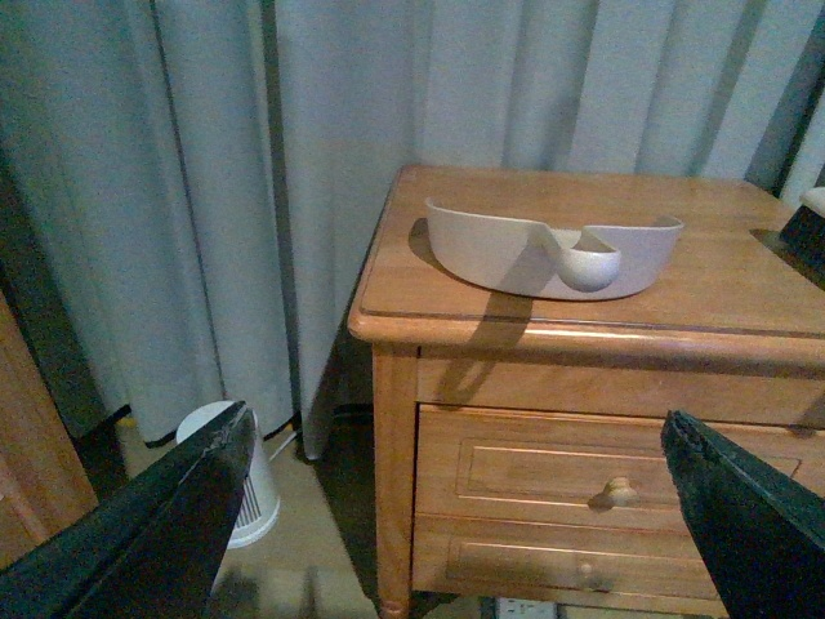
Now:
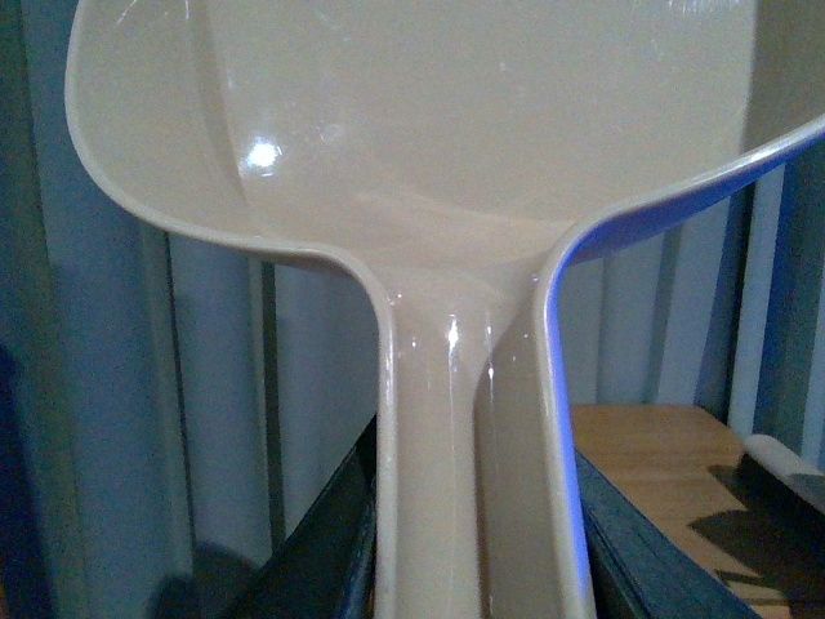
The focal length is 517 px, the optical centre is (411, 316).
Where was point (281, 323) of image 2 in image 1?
[286, 40]
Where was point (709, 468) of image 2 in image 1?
[752, 231]
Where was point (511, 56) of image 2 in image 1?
out of view
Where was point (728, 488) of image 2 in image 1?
[769, 246]
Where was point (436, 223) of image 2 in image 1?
out of view
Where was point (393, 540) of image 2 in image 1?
moved
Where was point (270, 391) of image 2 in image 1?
[277, 132]
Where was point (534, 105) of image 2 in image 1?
out of view
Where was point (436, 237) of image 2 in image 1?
out of view
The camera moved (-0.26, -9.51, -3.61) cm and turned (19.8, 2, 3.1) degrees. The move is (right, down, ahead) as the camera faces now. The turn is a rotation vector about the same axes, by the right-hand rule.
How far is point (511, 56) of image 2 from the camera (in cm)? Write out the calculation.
In image 1: out of view, so can't triangulate
Estimated depth ≈ 17.4 cm
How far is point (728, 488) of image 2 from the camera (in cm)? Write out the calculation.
In image 1: (769, 246)
Lens distortion: small
Without the rotation = (769, 246) rotated by (-19.8, -2, -3.1) degrees = (746, 407)
Disparity in y = 407 - 488 = -81 px
Pixels from centre = 407 - 316 = 91 px
Depth = (focal length · move down - pixels from centre · move ahead) / disparity = (517 · (-9.51) - 91 · (-3.61)) / (-81) = (-4916.67 - (-328.51)) / (-81) = -4588.16 / (-81) = 56.6 cm
